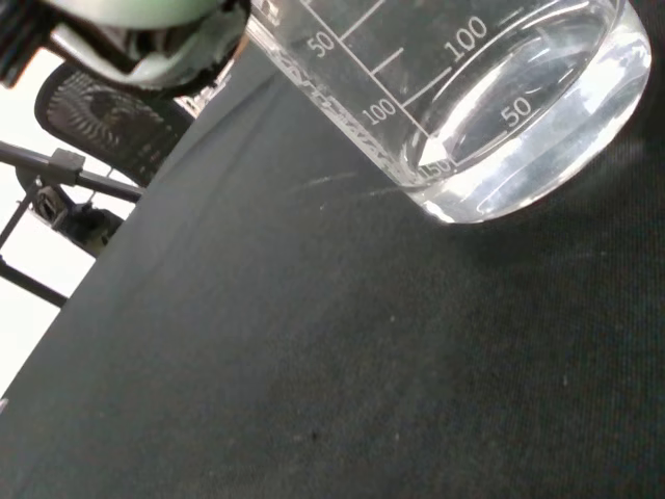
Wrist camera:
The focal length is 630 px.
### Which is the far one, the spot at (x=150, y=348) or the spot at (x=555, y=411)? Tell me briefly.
the spot at (x=150, y=348)

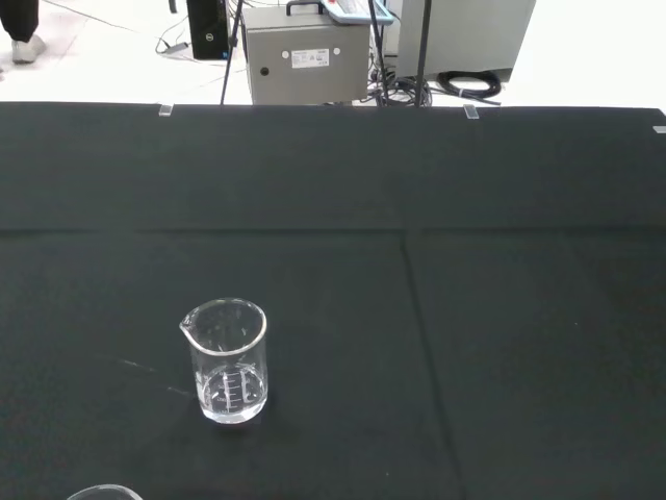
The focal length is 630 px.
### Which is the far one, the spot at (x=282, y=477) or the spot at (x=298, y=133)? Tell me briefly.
the spot at (x=298, y=133)

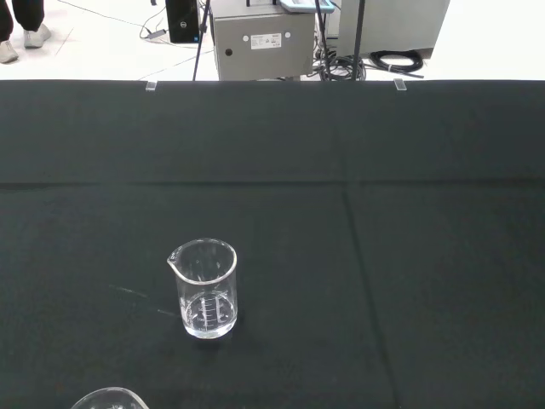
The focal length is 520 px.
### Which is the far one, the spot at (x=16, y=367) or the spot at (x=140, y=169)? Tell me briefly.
the spot at (x=140, y=169)

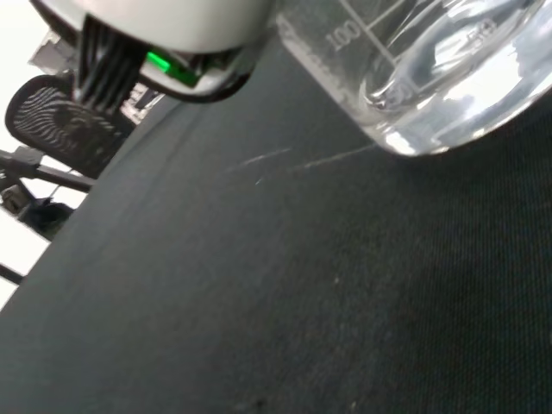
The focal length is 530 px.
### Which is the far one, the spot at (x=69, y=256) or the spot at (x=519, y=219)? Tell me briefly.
the spot at (x=69, y=256)

